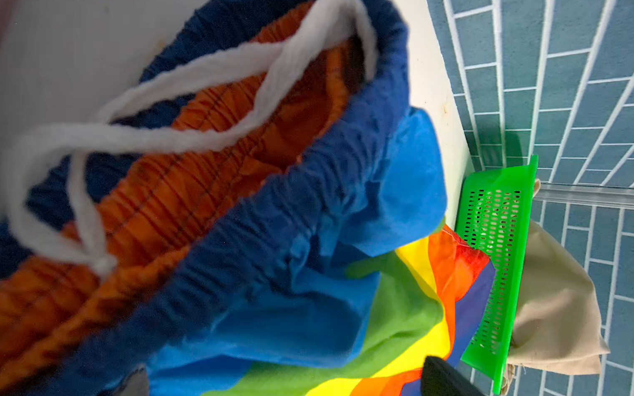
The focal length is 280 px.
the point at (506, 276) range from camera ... 47.7 centimetres
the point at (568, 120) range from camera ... 46.6 centimetres
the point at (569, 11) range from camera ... 30.1 centimetres
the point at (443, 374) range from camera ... 8.3 centimetres
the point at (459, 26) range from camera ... 33.6 centimetres
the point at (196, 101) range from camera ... 7.8 centimetres
